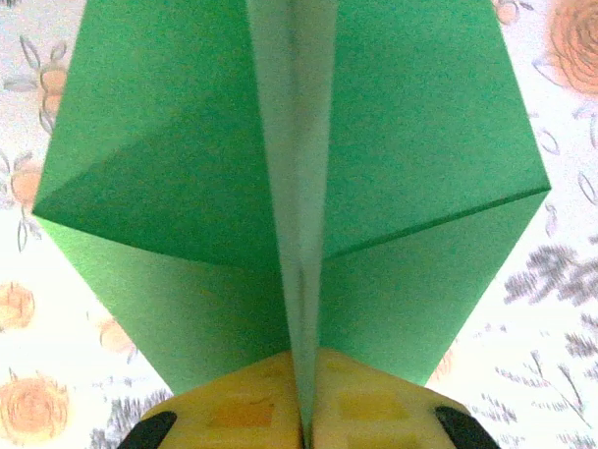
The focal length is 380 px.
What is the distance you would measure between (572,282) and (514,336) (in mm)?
32

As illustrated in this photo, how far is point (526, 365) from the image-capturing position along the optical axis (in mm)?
152

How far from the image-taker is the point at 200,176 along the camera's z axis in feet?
0.245

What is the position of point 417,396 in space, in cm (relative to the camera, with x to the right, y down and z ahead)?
(2.1, 3.0, 6.7)

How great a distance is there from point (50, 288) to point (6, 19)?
92 millimetres

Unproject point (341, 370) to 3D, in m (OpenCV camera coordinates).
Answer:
(0.009, 0.030, 0.077)

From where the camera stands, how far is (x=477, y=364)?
0.150 metres

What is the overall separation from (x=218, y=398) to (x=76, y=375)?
10.1 centimetres

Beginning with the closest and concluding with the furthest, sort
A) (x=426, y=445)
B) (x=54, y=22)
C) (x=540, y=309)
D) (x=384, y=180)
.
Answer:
1. (x=426, y=445)
2. (x=384, y=180)
3. (x=54, y=22)
4. (x=540, y=309)

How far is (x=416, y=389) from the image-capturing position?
0.226 ft

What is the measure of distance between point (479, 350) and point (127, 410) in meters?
0.138

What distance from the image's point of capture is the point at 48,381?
0.139m

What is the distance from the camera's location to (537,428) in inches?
6.10

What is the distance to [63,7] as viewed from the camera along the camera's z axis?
12.7 centimetres

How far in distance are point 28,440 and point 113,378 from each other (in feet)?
0.129

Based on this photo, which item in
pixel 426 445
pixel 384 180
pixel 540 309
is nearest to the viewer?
pixel 426 445

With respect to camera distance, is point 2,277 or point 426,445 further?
point 2,277

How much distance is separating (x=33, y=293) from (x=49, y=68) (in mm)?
79

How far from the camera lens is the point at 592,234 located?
14.8 cm

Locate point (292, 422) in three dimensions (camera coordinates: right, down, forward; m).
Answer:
(-0.001, 0.031, 0.060)

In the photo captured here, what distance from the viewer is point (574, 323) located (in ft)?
0.497

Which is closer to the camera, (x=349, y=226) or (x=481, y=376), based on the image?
(x=349, y=226)

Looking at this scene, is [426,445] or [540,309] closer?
[426,445]
